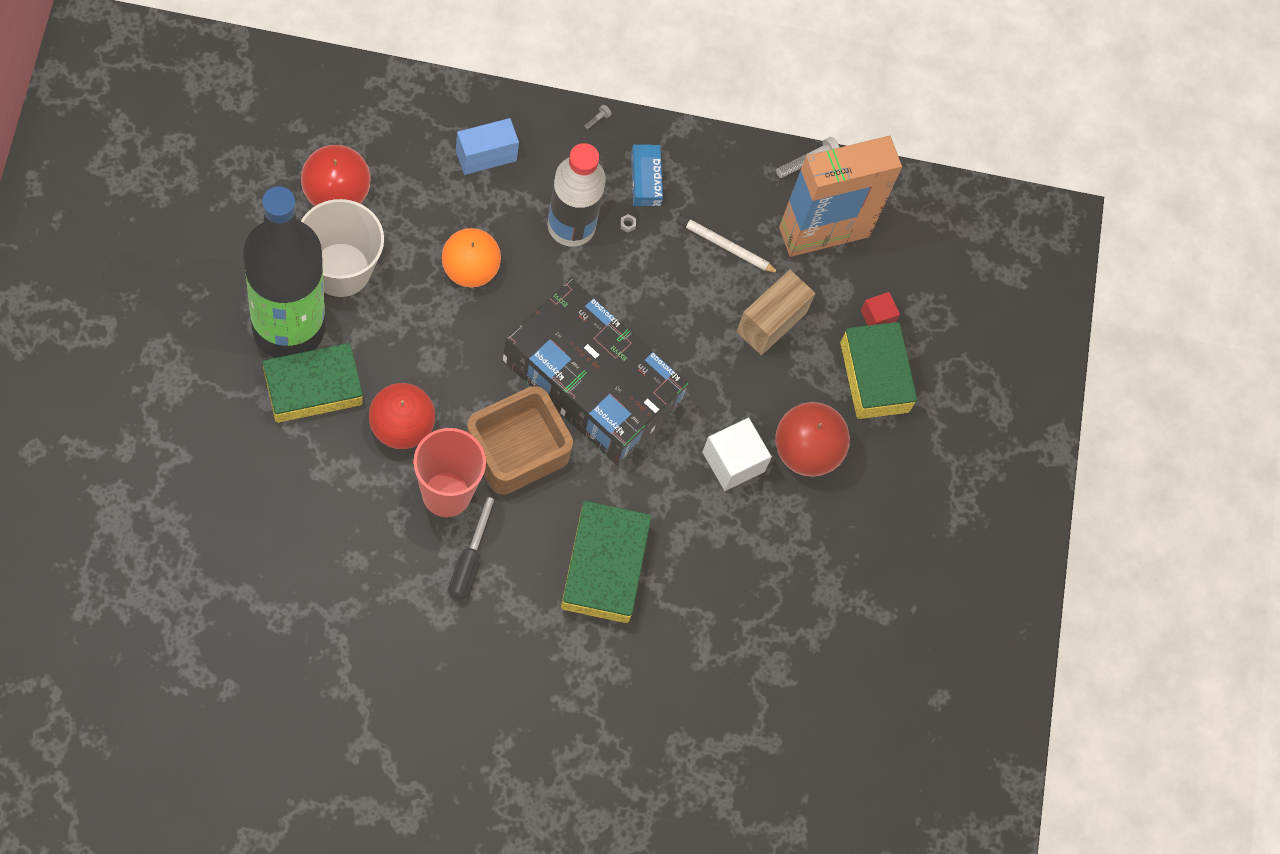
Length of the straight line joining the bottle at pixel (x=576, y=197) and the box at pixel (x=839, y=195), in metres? 0.27 m
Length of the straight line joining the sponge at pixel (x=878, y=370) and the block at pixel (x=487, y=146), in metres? 0.48 m
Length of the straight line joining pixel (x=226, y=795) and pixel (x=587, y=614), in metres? 0.40 m
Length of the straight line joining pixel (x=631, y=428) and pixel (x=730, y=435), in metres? 0.11 m
